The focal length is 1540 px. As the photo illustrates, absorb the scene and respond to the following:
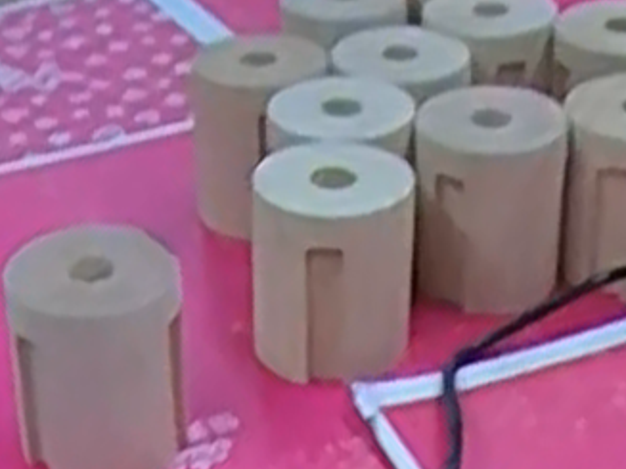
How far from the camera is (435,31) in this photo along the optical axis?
3.029ft

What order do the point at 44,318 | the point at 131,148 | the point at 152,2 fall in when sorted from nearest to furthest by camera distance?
the point at 44,318, the point at 131,148, the point at 152,2

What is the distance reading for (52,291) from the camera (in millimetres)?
673

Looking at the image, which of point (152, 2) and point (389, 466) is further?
point (152, 2)

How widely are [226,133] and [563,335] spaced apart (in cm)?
21.0

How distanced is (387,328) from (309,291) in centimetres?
6.0

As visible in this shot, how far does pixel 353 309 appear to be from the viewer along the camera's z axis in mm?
758

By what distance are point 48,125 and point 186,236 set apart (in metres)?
0.167

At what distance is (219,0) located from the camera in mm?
1278

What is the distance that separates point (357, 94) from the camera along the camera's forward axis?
2.756 ft

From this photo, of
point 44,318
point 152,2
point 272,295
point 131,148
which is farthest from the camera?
point 152,2

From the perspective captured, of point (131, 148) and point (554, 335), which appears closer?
point (554, 335)

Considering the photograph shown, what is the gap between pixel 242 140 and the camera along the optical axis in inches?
33.02

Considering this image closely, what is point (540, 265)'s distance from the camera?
2.692 feet

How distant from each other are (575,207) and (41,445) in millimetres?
305

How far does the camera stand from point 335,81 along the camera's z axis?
85.6cm

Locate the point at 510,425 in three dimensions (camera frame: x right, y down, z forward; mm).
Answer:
(94, 92, 747)

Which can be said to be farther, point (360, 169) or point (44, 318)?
point (360, 169)

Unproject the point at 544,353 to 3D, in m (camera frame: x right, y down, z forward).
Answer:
(0.117, 0.060, 0.792)

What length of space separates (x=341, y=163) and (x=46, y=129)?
33.6cm

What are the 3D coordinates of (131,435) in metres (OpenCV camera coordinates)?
(-0.083, 0.092, 0.698)

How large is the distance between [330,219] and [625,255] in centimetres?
18.8

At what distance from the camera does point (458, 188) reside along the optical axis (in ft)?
2.657
